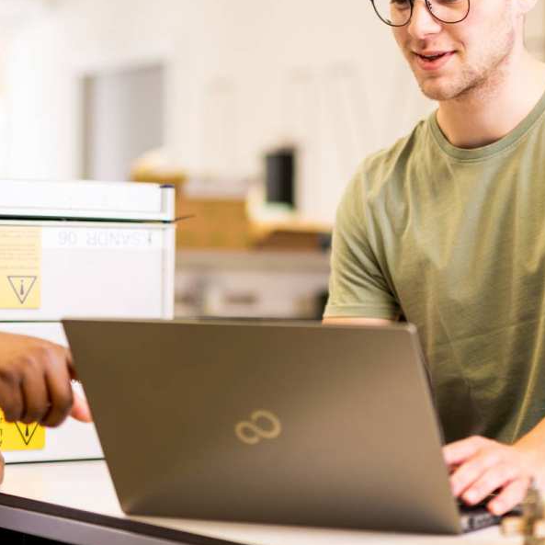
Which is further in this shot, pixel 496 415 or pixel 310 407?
pixel 496 415

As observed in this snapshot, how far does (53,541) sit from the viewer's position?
6.54ft

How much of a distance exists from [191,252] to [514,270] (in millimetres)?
4479

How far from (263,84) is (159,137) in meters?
1.12

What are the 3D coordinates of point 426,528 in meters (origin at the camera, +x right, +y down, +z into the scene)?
(0.14, 0.23, 1.34)

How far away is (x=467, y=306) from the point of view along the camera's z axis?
185 centimetres

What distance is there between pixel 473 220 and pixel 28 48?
7900 millimetres

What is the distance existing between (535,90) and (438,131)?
15cm

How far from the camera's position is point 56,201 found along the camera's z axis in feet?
6.91

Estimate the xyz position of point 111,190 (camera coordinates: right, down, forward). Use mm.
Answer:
(-233, -119, 2155)

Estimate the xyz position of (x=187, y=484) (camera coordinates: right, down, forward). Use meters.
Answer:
(-0.08, 0.20, 1.41)

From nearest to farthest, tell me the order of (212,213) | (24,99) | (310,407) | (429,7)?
1. (310,407)
2. (429,7)
3. (212,213)
4. (24,99)

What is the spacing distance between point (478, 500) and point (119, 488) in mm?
347

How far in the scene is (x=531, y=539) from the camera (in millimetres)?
1276

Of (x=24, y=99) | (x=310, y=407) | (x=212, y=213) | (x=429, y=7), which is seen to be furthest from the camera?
(x=24, y=99)

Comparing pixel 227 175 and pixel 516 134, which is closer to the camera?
pixel 516 134

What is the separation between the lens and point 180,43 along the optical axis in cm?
809

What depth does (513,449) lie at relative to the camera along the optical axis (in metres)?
1.43

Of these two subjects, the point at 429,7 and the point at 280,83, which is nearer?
the point at 429,7

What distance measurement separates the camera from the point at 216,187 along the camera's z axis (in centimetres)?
634

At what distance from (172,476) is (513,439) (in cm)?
57

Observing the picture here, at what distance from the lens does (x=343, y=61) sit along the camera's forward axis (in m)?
6.96

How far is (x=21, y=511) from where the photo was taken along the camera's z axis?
5.32 feet
